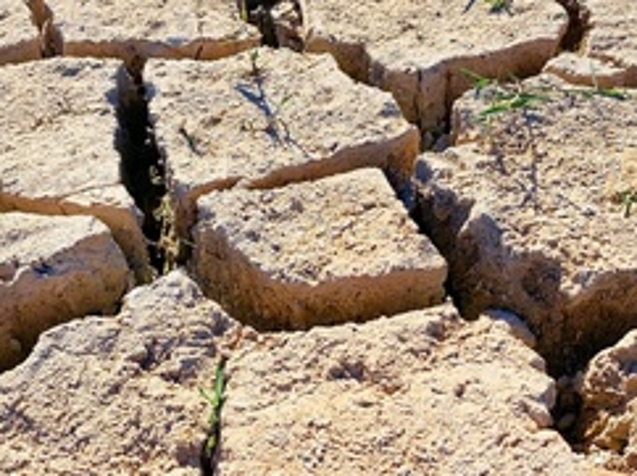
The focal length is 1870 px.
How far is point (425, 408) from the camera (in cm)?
96.8
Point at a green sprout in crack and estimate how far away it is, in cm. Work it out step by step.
Location: (530, 95)
Endpoints: (475, 93), (625, 93)
Apparent size = 625 − 475 = 150 px
Physical size ≈ 9.2 cm
Distance from the camera = focal length × physical size / apparent size = 1870 × 9.2 / 150 = 114.7 cm
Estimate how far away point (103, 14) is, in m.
1.263
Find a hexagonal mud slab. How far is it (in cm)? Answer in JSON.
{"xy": [422, 19], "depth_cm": 124.7}
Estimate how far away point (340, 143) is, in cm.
112.3
